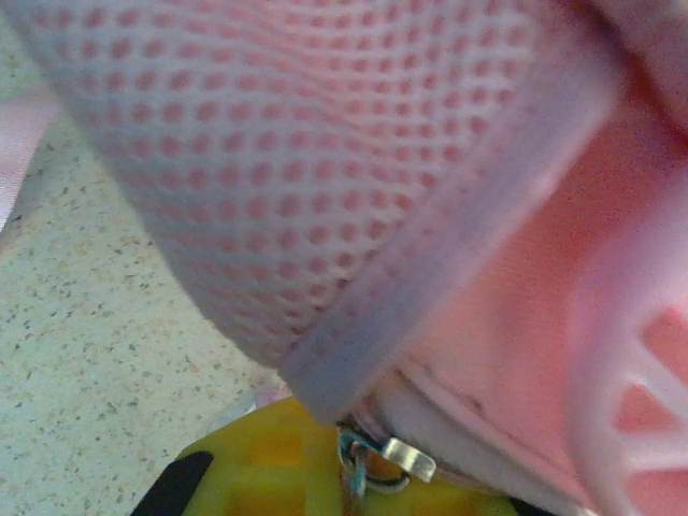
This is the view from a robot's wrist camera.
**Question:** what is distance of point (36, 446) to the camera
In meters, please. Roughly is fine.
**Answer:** about 0.19 meters

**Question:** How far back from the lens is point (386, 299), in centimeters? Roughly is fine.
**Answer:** about 6 centimeters

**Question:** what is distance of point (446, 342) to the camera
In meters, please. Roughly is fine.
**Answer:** about 0.06 meters

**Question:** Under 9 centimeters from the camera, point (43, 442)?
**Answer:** nope

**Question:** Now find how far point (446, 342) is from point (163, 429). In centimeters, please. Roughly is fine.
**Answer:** about 18 centimeters

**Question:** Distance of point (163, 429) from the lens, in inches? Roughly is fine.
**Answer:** about 8 inches

